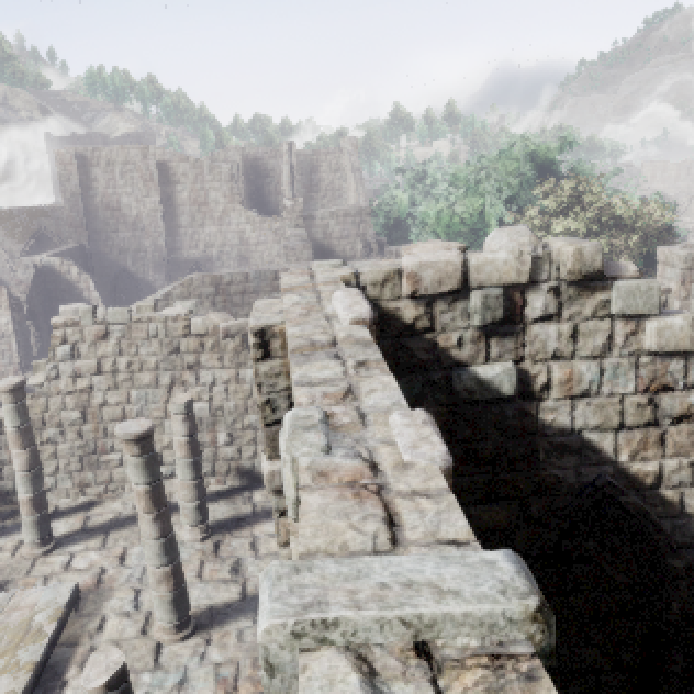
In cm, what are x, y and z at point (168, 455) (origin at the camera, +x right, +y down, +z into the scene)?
(-459, 280, 1804)

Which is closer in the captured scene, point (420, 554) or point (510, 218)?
point (420, 554)

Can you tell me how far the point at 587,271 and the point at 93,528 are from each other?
44.1ft

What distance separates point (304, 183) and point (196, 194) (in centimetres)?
1200

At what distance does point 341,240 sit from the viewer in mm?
48934

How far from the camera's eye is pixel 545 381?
25.5 ft

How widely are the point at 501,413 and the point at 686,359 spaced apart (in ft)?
7.10

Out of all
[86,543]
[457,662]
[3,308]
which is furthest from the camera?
[3,308]

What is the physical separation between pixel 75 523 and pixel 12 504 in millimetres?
2458

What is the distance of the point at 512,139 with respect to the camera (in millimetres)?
48798

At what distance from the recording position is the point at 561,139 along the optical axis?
1907 inches

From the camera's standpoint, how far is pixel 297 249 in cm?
3863

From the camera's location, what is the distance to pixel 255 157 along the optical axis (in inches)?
2210

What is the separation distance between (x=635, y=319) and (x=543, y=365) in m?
1.12

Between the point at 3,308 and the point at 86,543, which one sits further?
the point at 3,308

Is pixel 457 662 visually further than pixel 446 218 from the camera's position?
No

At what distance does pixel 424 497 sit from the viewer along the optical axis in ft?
8.93

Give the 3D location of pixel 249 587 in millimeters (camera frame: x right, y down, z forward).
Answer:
(-1938, 4783, 13876)

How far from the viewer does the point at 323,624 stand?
183cm

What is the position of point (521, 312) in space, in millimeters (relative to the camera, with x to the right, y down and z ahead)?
(1884, -364, 7557)

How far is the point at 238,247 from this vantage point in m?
48.4

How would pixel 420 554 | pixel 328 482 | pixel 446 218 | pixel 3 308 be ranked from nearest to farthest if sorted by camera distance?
pixel 420 554, pixel 328 482, pixel 3 308, pixel 446 218

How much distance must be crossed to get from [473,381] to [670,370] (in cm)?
230
